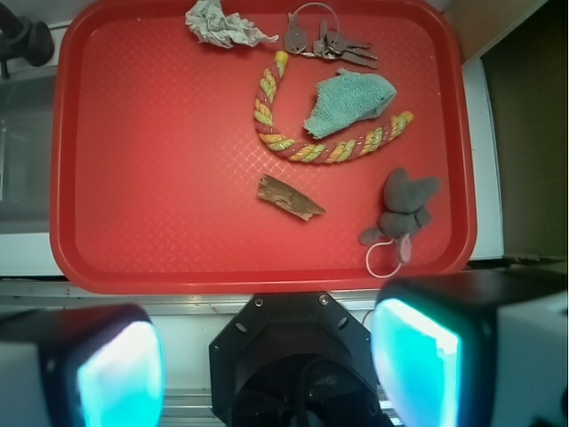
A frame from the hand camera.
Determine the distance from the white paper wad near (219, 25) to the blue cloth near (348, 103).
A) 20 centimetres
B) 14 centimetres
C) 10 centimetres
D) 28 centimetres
B)
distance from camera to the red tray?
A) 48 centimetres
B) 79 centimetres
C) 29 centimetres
C)
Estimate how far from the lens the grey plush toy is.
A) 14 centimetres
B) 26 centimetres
B)
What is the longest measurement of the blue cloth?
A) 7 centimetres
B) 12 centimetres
A)
